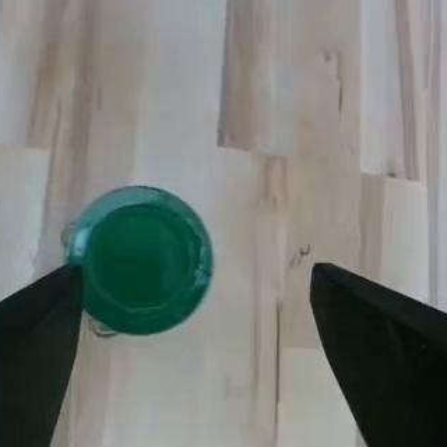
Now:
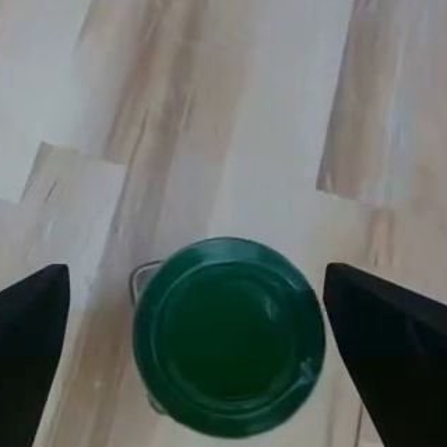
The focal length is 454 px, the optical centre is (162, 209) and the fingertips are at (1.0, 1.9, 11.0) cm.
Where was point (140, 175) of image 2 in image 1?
[63, 155]
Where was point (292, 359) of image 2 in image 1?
[190, 270]
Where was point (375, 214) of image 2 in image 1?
[269, 161]
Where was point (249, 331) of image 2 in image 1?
[156, 256]
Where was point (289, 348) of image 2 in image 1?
[188, 263]
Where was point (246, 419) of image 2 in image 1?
[165, 315]
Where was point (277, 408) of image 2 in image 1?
[185, 303]
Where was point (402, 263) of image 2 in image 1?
[297, 198]
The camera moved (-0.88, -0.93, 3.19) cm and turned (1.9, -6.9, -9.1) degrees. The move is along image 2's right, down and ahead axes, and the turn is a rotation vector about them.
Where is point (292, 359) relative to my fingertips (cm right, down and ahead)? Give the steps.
In image 1: (190, 270)
Lens distortion: small
Corrected for the turn = (190, 270) rotated by (-1.9, 6.9, 9.1) degrees = (234, 294)
Shift in y = 294 − 359 = -65 px
Pixels from centre = 294 − 209 = 85 px
Depth = (focal length × move down − pixels from centre × move ahead) ÷ shift = (454 × (-0.93) − 85 × 3.19) ÷ (-65) = (-422.22 − 271.15) ÷ (-65) = -693.37 ÷ (-65) = 10.7 cm
Right of the camera = (x − centre x) × depth ÷ focal length = (292 − 162) × 10.7 ÷ 454 = 3.1 cm
Down from the camera = (y − centre y) × depth ÷ focal length = (359 − 209) × 10.7 ÷ 454 = 3.5 cm
From the fingertips = (right, down, depth) − fingertips = (3.1, 3.5, 10.7) − (1.0, 1.9, 11.0) = (2.1, 1.6, -0.3) cm
If I closed now, would that point be between the fingertips? maybe
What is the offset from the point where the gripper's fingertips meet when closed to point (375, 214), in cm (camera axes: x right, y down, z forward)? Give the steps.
In image 1: (269, 161)
Lens distortion: small
Corrected for the turn = (269, 161) rotated by (-1.9, 6.9, 9.1) degrees = (334, 197)
Shift in x = 334 − 375 = -41 px
Pixels from centre = 334 − 162 = 172 px
Depth = (focal length × move right − pixels from centre × move ahead) ÷ shift = (454 × (-0.88) − 172 × 3.19) ÷ (-41) = (-399.52 − 548.68) ÷ (-41) = -948.2 ÷ (-41) = 23.1 cm
Right of the camera = (x − centre x) × depth ÷ focal length = (375 − 162) × 23.1 ÷ 454 = 10.8 cm
Down from the camera = (y − centre y) × depth ÷ focal length = (214 − 209) × 23.1 ÷ 454 = 0.3 cm
From the fingertips = (right, down, depth) − fingertips = (10.8, 0.3, 23.1) − (1.0, 1.9, 11.0) = (9.8, -1.6, 12.1) cm
If I closed now, would that point be between the fingertips? no
